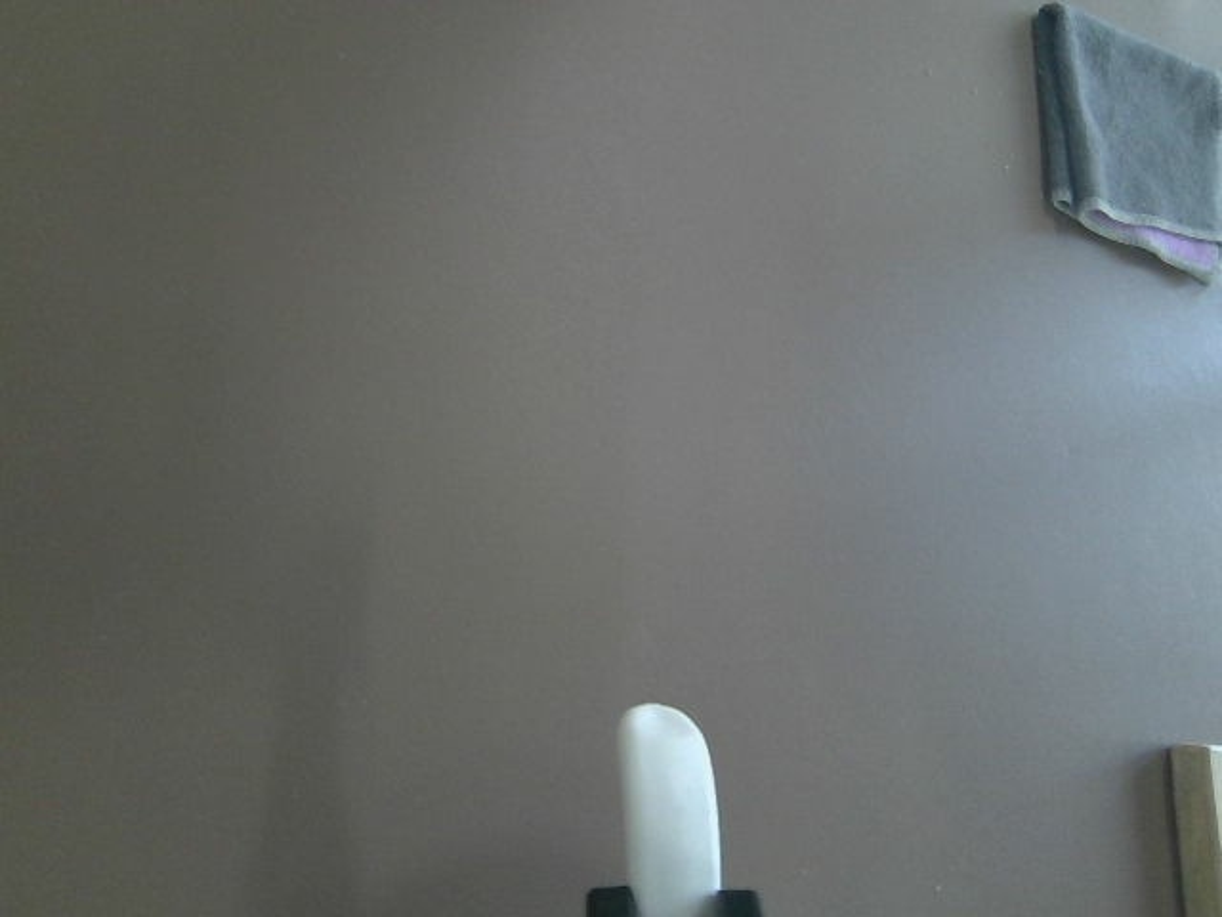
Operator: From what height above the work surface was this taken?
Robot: Approx. 26.1 cm.
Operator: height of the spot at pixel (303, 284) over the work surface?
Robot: Approx. 0.0 cm.
